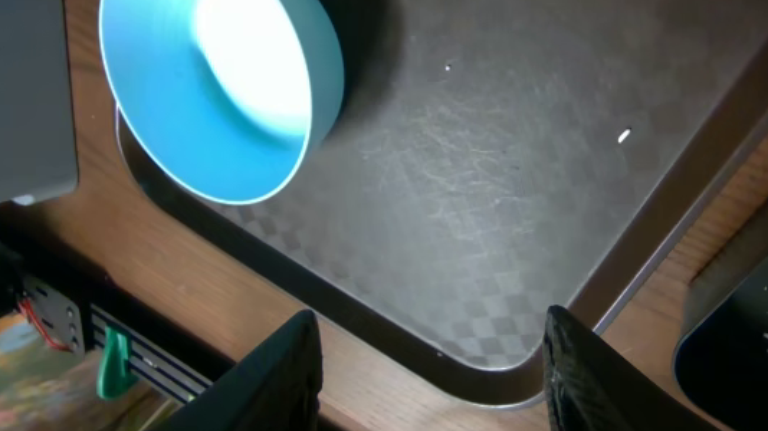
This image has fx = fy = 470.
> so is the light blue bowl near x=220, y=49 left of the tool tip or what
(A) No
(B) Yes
(B) Yes
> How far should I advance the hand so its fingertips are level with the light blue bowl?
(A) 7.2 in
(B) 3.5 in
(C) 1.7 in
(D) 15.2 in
(A) 7.2 in
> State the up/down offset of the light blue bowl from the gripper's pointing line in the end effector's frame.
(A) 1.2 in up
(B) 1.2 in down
(A) 1.2 in up
